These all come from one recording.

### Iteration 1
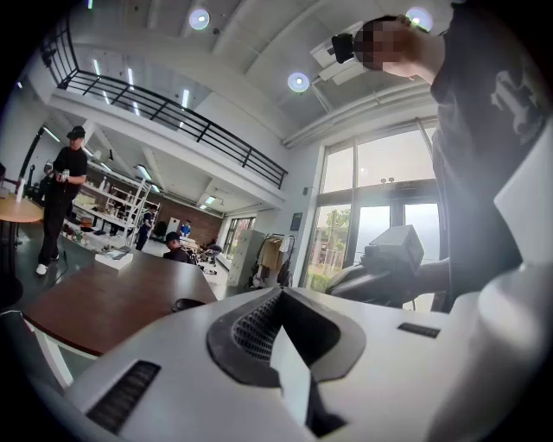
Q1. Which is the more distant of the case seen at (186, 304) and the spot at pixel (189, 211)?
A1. spot at pixel (189, 211)

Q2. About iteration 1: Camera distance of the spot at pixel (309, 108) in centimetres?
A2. 370

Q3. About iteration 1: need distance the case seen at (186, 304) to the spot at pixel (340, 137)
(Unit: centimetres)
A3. 564


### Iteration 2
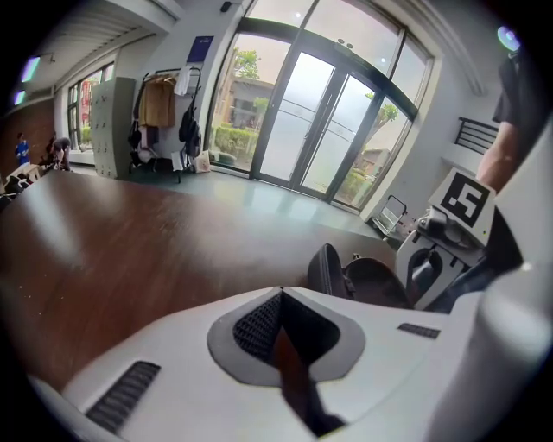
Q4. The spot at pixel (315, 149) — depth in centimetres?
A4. 241

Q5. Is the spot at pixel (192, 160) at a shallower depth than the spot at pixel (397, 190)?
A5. yes

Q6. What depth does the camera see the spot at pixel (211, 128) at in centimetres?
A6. 209

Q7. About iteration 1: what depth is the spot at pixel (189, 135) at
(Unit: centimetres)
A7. 312

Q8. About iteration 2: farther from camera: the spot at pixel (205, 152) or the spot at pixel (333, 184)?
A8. spot at pixel (333, 184)

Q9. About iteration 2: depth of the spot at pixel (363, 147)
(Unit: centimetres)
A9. 230

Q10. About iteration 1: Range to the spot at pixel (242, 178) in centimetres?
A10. 372

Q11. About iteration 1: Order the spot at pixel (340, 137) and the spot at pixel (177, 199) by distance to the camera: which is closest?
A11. spot at pixel (340, 137)

